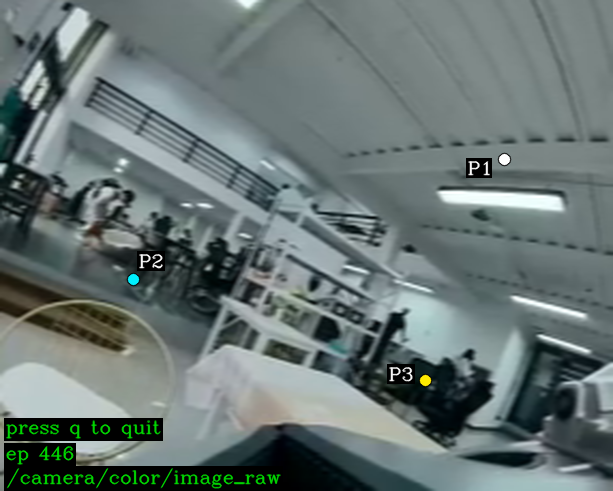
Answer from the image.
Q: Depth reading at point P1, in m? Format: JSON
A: {"estimate_m": 2.46}
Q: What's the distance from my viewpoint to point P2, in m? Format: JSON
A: {"estimate_m": 3.78}
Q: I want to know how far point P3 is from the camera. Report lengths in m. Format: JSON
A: {"estimate_m": 4.11}
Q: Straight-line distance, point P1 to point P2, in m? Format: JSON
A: {"estimate_m": 4.20}
